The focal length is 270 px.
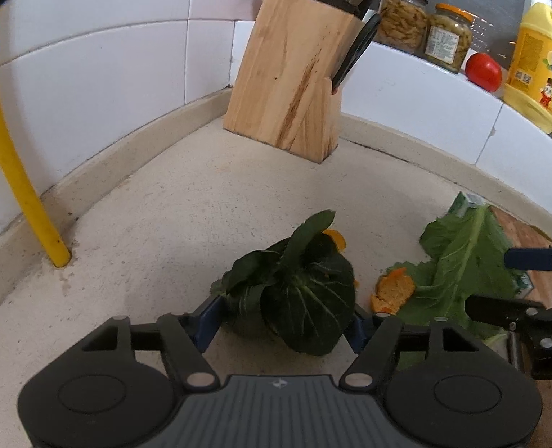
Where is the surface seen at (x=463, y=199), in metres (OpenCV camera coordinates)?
(0.199, -0.028, 0.236)

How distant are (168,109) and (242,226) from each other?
20.9cm

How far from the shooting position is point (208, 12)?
285 mm

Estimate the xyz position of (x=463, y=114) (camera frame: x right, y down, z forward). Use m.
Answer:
(0.292, -0.176, 0.321)

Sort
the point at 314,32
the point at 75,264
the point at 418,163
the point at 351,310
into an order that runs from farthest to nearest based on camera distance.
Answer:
1. the point at 418,163
2. the point at 314,32
3. the point at 75,264
4. the point at 351,310

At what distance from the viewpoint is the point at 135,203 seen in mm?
240

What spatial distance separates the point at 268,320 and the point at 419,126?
1.290 ft

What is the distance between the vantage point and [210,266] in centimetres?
20.0

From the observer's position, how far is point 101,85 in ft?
0.648

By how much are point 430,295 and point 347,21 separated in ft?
0.910

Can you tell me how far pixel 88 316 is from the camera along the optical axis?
149mm

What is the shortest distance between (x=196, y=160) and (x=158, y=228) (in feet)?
0.391

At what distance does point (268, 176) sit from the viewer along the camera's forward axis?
0.990 ft

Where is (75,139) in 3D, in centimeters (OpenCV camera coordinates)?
(-19.1, -8.3, 19.5)

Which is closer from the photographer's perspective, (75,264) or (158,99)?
(75,264)

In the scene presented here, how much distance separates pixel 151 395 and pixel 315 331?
3.19 inches

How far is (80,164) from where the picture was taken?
213mm

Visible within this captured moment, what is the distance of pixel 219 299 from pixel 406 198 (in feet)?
0.913

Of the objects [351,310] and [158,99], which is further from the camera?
[158,99]

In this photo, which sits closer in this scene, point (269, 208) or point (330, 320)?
point (330, 320)

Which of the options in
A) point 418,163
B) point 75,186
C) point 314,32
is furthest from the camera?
point 418,163

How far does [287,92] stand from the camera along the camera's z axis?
0.301m

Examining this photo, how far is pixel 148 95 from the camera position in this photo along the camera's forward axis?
270 mm
